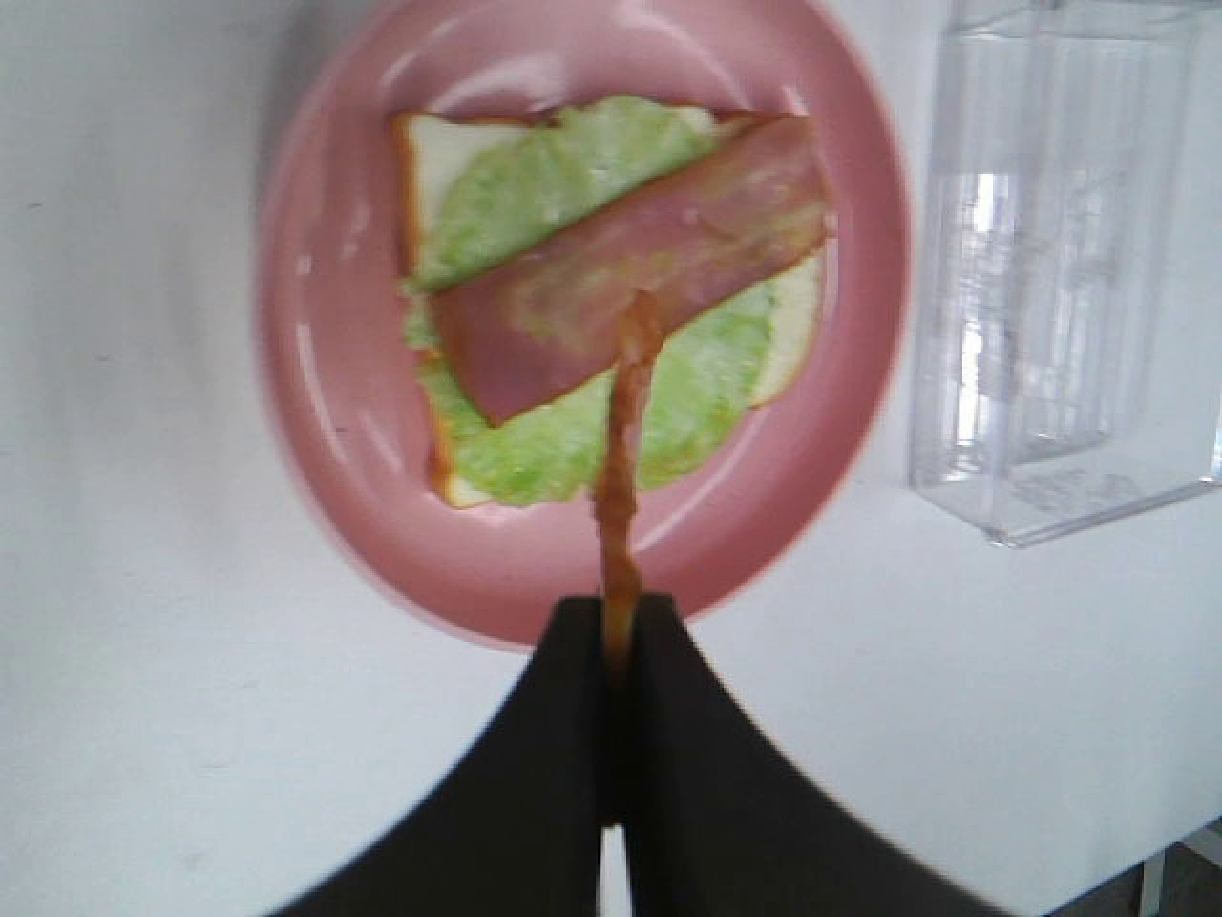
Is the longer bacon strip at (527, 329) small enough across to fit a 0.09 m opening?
Yes
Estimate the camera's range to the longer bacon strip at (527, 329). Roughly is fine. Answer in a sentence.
The range from the camera to the longer bacon strip at (527, 329) is 0.25 m.
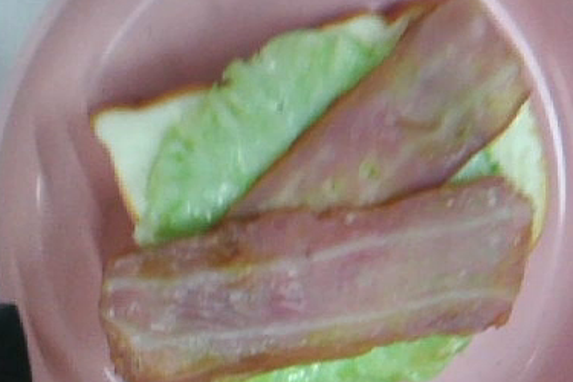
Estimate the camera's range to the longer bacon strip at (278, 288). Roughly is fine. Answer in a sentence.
The range from the camera to the longer bacon strip at (278, 288) is 0.22 m.
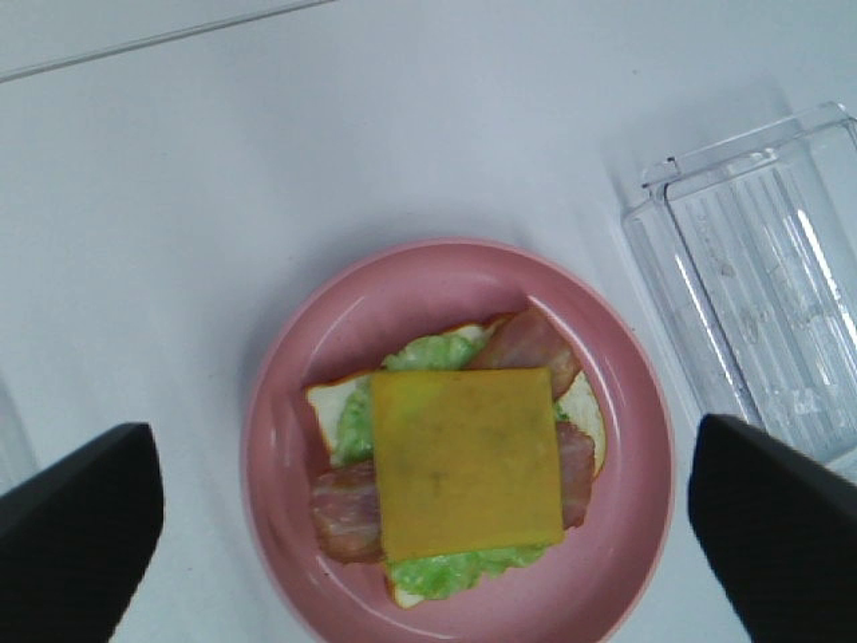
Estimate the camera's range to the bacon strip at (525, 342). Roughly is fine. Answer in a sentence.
The range from the camera to the bacon strip at (525, 342) is 0.32 m.
